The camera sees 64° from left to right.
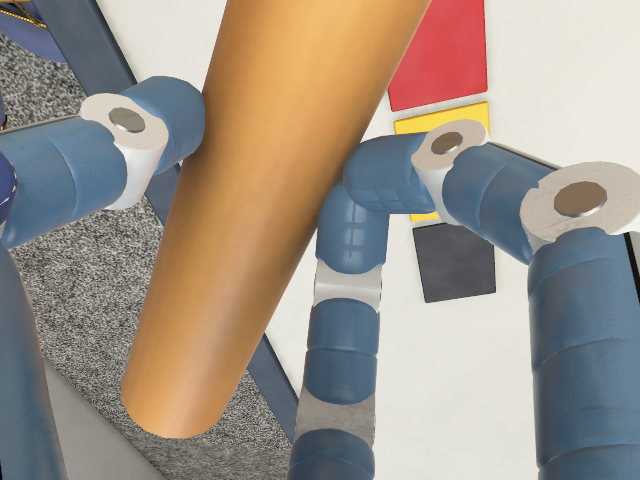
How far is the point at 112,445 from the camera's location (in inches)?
100.69

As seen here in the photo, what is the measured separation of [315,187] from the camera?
0.394ft

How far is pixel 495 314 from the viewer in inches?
27.08

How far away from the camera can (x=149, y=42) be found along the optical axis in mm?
456

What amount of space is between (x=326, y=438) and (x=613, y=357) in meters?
0.068

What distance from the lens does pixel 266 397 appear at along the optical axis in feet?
2.669

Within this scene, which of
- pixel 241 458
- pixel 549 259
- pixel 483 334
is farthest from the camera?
pixel 241 458

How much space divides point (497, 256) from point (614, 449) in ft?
1.954

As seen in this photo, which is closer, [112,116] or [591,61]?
[112,116]

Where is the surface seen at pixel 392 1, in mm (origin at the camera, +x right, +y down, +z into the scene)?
(13, -44, 94)

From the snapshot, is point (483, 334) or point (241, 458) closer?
point (483, 334)

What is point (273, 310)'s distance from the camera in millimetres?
155

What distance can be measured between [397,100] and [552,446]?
1.491 ft

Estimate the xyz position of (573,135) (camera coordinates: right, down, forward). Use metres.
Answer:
(0.251, -0.103, 0.509)

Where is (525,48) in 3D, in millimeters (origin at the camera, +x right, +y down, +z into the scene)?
(181, -169, 453)

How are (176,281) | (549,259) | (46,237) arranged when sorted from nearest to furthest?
(549,259) < (176,281) < (46,237)

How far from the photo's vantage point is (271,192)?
117mm

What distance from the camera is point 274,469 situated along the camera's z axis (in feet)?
9.414

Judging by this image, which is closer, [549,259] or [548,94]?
[549,259]

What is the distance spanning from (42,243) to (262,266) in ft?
6.201

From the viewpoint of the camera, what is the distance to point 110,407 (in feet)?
8.099

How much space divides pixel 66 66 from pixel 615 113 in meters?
1.324

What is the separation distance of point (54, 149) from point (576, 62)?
488 mm
